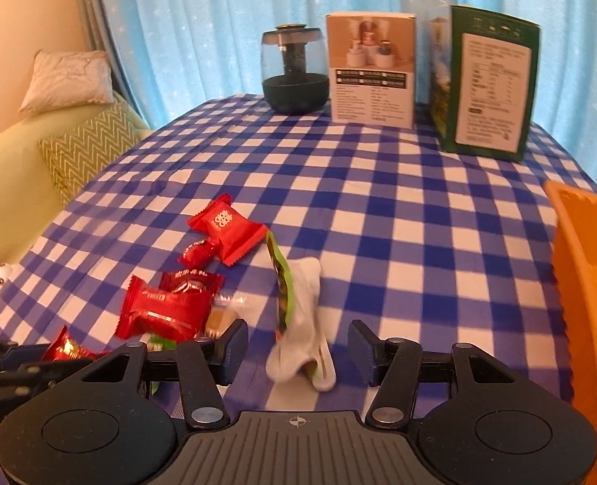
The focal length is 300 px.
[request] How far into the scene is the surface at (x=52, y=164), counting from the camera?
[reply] That's 35.3 in.
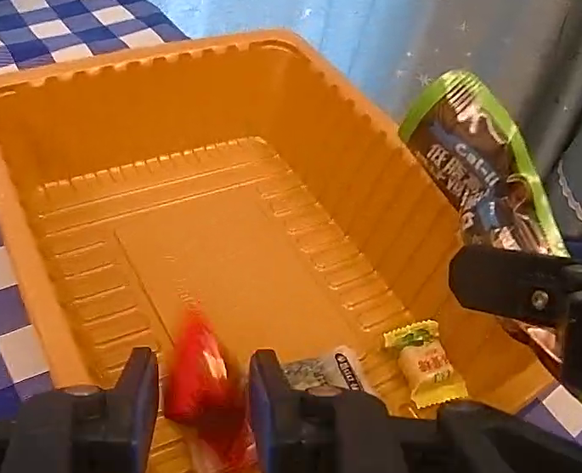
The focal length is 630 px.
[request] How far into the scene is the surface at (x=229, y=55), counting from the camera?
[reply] That's 14.8 in.
